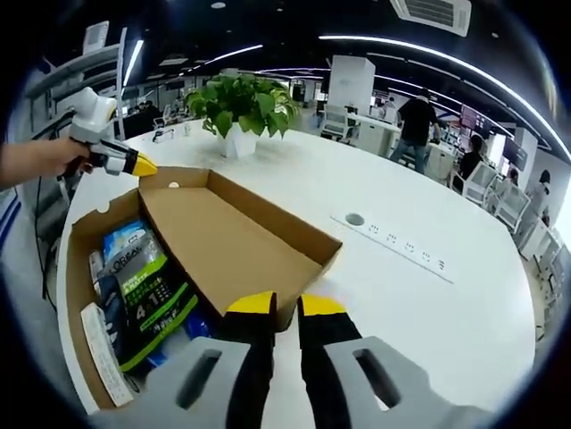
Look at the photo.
(1) Tell me how far into the scene the blue-and-white pouch at column 125, row 239 sits, measured from the camera.
Solution: 8.6 inches.
(2) Checking: how far is the table at column 428, row 313 from my camera right now?
Solution: 7.4 inches.
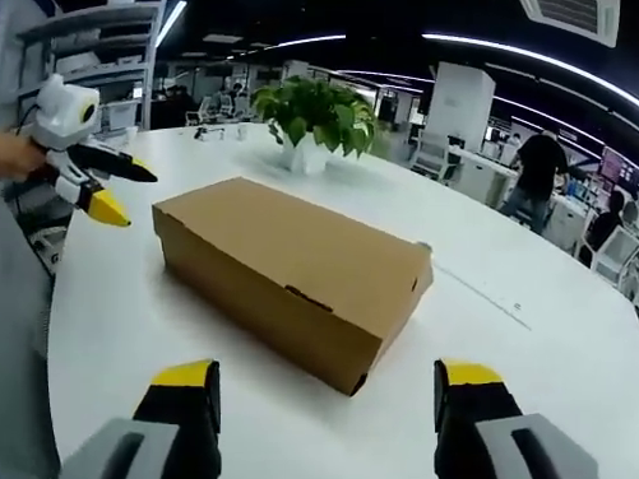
(3) Tell me how far into the scene the point at column 153, row 277 sits, measured from the camera.
Solution: 12.0 inches.
(4) Checking: how far is the shoe box at column 295, row 277 from my camera right now?
Solution: 8.2 inches.
